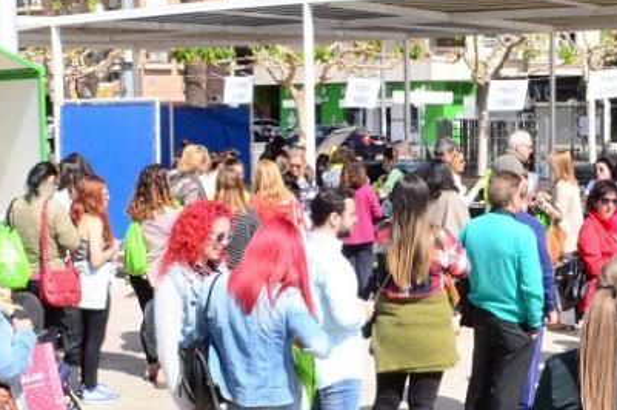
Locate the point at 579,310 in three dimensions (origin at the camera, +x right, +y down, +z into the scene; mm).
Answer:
(2133, 829, 9762)

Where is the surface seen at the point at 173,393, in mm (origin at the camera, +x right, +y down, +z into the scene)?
(-598, 842, 5692)

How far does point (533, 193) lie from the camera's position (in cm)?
1074

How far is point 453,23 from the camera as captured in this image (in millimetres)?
17340

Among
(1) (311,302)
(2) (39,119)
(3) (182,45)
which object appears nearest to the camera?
(1) (311,302)

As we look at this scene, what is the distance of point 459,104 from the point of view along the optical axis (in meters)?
48.0

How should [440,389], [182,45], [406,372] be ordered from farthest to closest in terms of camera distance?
1. [182,45]
2. [440,389]
3. [406,372]

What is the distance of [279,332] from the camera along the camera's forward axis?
5.36 meters

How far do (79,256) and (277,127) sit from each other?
40.7 metres

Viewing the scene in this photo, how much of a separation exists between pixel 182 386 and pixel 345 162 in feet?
24.1

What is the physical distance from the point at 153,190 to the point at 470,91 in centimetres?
4253

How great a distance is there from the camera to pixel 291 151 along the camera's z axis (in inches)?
579

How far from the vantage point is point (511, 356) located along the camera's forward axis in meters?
7.21

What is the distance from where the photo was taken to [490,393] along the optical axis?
24.0 ft

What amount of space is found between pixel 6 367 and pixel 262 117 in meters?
56.0

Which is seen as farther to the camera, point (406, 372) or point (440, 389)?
point (440, 389)

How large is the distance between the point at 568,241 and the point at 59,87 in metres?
9.42

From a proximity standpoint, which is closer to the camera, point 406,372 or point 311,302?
point 311,302

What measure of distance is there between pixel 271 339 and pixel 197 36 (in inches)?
608

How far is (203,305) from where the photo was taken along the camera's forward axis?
18.4 ft

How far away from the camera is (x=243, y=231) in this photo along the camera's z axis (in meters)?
7.28

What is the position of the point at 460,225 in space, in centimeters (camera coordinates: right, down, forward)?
(114, 15, 936)
